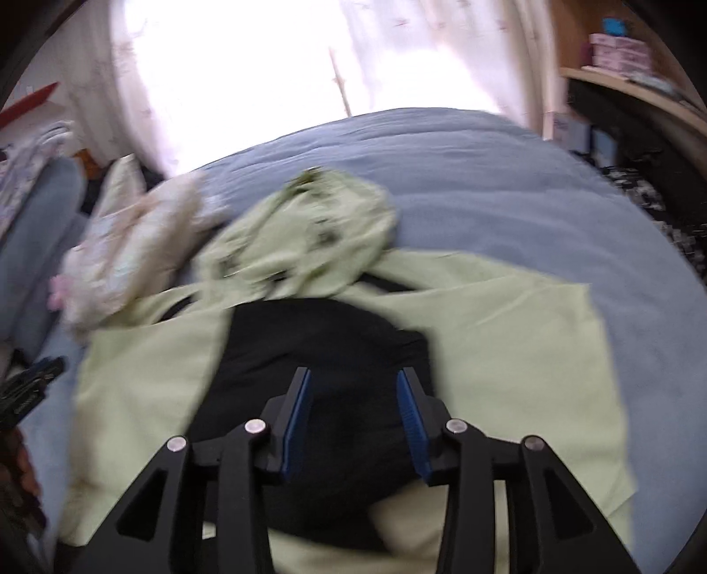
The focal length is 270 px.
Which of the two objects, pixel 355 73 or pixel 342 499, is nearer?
pixel 342 499

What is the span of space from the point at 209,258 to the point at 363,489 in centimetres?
31.9

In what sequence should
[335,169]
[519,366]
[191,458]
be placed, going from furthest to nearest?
1. [335,169]
2. [519,366]
3. [191,458]

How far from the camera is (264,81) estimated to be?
788 mm

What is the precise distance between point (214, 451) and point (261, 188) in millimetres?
534

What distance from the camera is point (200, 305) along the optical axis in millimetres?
263

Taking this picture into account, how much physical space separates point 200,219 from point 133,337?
8.84 inches

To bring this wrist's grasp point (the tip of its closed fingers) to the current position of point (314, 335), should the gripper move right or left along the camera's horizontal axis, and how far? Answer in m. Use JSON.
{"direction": "left", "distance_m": 0.032}

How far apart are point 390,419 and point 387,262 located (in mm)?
158

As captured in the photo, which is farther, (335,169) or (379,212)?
(335,169)

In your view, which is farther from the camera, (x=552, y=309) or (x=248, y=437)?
(x=552, y=309)

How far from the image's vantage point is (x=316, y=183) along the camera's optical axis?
418 millimetres

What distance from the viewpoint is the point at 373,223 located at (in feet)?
0.965

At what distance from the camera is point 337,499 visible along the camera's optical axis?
13.4cm

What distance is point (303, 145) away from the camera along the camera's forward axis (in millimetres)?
679

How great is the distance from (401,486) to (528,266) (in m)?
0.235

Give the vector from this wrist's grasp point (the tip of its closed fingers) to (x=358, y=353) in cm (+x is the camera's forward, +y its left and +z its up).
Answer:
(6.5, -0.2, 0.0)

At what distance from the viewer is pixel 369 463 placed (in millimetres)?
146

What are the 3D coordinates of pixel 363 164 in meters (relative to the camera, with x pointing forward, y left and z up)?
(0.470, -0.018, 0.268)

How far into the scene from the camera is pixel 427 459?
0.223ft

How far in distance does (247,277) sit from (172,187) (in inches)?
9.32

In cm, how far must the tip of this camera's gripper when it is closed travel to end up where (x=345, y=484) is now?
7.6

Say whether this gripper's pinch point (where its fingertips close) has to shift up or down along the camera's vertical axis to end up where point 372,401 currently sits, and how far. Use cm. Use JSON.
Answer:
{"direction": "down", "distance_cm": 2.9}

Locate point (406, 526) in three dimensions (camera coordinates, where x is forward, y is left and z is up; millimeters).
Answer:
(114, -30, -130)

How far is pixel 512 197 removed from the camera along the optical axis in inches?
12.60

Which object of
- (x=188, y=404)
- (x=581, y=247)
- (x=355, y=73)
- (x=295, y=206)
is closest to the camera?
(x=188, y=404)

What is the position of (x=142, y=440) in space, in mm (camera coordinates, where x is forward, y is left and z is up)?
(175, 205, -133)
